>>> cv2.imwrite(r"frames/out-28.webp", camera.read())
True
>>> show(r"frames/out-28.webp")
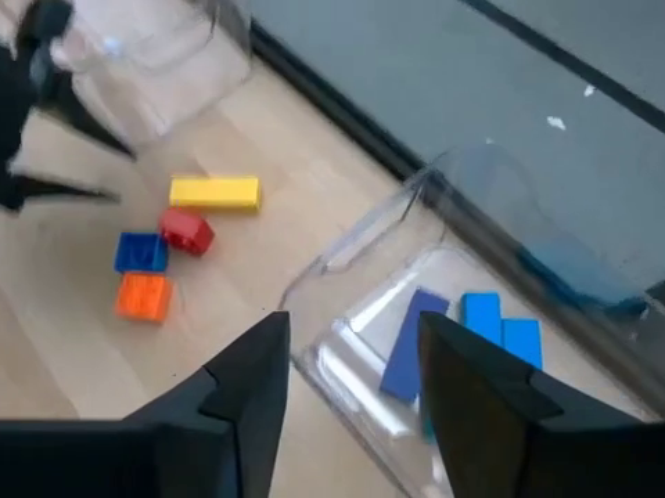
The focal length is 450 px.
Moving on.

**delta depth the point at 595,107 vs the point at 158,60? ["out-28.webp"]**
990 mm

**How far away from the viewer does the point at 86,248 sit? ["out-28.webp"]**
358 mm

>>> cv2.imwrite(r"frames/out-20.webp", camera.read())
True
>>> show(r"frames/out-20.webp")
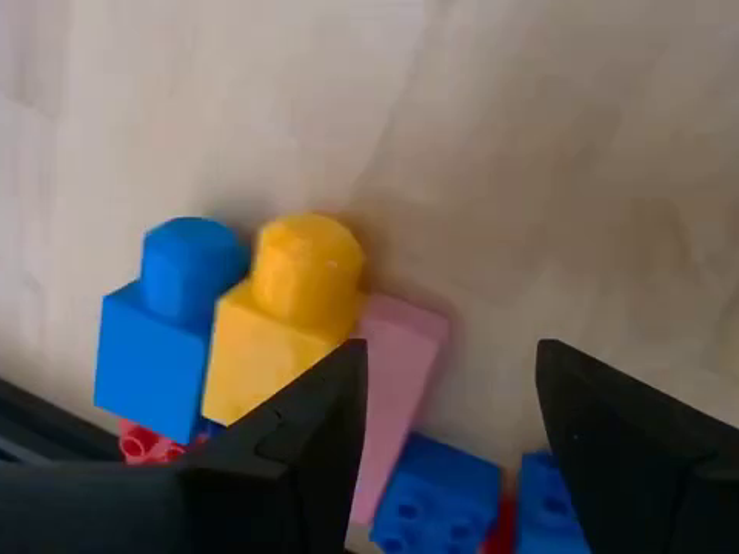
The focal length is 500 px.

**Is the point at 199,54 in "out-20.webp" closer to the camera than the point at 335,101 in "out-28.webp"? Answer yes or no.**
Yes

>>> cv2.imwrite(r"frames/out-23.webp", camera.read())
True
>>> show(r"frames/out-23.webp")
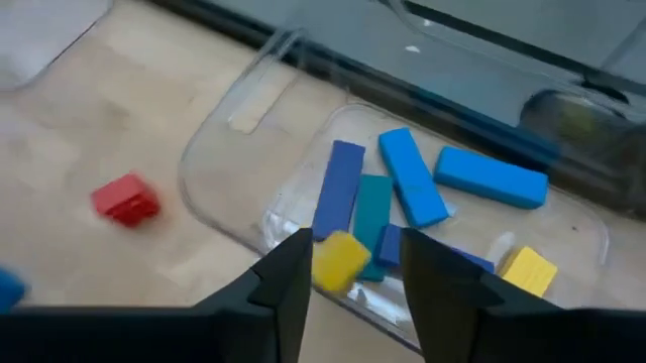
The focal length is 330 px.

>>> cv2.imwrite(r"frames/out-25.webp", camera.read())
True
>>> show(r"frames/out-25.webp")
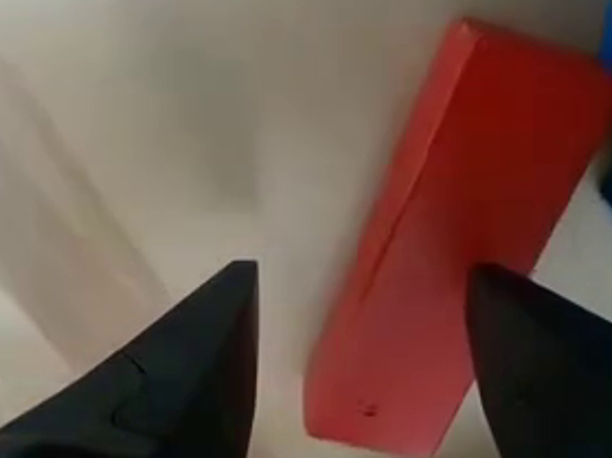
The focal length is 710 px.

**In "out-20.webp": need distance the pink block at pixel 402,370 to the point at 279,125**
72 mm

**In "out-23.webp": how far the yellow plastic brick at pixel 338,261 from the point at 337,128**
153 mm

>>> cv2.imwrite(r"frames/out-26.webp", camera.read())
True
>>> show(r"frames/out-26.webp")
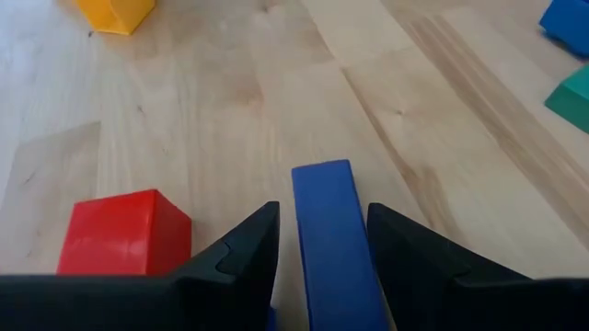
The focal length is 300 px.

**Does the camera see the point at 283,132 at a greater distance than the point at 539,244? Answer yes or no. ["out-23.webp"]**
Yes

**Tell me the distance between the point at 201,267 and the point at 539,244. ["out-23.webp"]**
243 mm

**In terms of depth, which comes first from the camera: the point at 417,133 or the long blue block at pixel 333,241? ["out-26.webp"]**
The long blue block at pixel 333,241

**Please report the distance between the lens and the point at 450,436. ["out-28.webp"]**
86 mm

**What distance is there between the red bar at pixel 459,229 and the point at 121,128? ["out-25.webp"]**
57 mm

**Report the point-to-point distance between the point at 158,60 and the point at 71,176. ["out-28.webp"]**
144 mm

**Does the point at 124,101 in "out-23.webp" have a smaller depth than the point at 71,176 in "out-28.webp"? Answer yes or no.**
Yes

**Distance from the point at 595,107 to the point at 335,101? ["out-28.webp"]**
1349 mm

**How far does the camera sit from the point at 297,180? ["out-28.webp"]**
379 mm

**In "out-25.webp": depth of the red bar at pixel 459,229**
112 mm

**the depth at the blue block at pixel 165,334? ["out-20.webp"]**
131 mm

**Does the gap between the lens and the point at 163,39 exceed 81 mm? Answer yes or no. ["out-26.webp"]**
Yes

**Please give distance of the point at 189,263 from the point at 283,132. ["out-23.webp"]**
126 mm

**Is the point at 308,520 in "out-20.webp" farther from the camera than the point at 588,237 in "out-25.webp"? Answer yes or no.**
No

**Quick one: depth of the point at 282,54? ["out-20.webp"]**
125 mm

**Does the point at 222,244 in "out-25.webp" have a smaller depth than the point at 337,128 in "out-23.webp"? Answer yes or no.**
Yes

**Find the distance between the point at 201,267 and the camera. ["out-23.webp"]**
235 mm

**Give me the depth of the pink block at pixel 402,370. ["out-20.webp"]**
133 mm

